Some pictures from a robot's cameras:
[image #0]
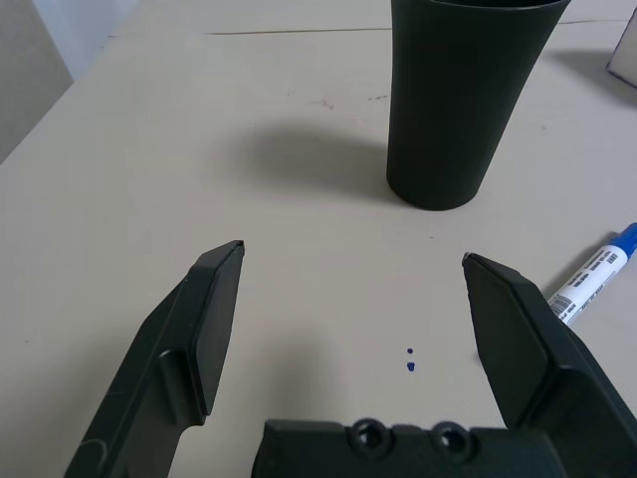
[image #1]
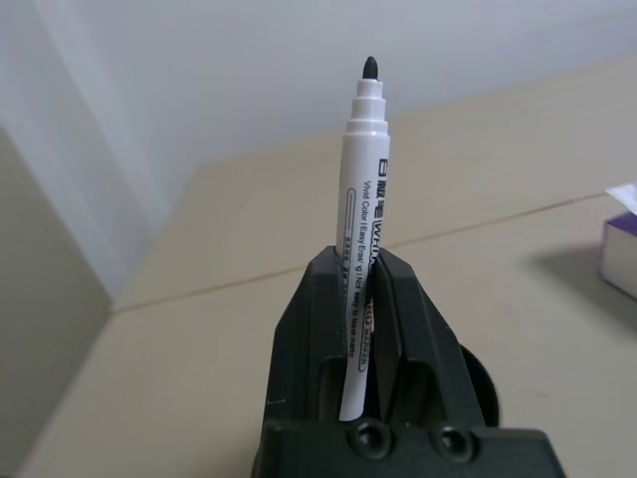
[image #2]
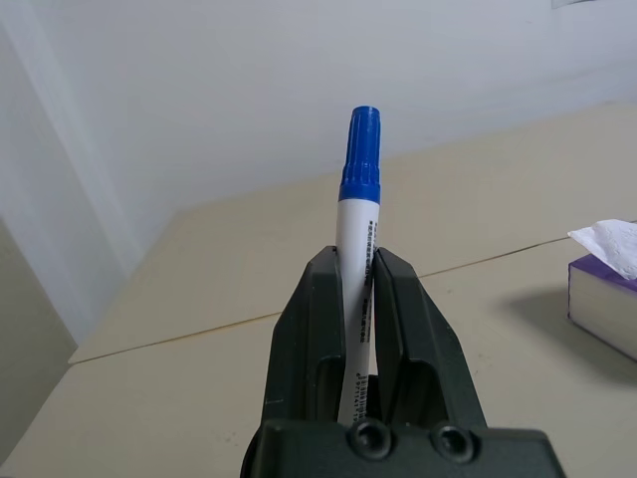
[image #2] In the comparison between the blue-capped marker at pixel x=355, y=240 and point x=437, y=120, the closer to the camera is the blue-capped marker at pixel x=355, y=240.
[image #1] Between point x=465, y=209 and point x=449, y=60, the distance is 461 mm.
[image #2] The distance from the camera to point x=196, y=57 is 747 mm.
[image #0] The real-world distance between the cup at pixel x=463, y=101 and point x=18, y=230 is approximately 288 mm.
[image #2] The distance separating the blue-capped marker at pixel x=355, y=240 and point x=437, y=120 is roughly 789 mm.
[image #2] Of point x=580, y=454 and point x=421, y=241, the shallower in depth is point x=580, y=454.
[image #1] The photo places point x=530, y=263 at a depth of 356 mm.
